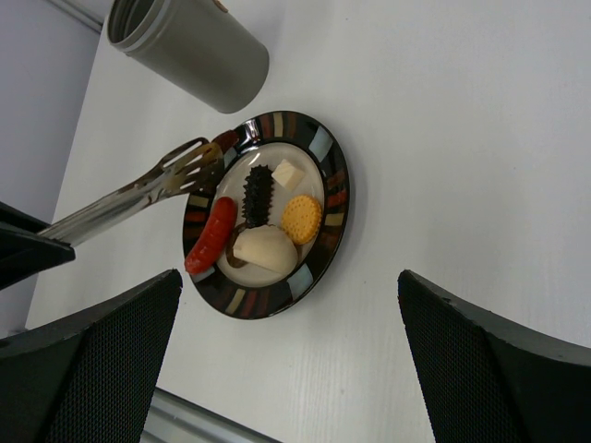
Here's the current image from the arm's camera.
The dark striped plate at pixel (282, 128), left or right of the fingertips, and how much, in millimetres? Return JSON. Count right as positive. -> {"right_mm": -10}
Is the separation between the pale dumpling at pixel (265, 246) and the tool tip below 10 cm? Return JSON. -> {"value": false}
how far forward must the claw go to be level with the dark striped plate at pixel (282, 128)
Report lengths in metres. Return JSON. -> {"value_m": 0.252}
